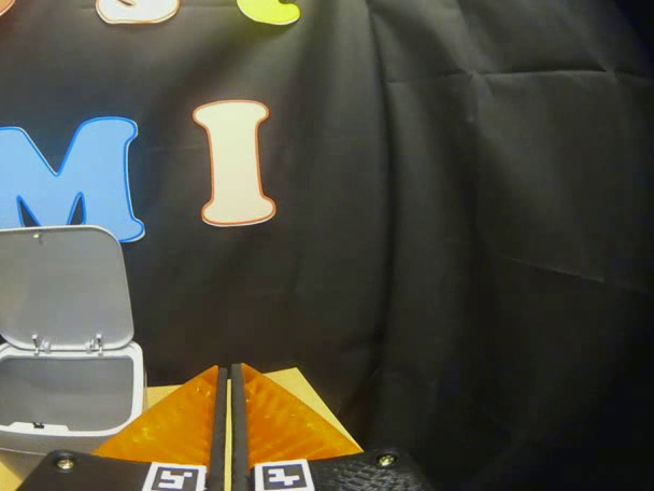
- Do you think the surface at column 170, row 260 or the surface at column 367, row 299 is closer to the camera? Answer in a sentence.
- The surface at column 170, row 260 is closer to the camera.
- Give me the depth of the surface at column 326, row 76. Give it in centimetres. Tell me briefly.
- Roughly 75 centimetres.
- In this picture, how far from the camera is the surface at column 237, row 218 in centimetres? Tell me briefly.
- 72 centimetres, roughly.
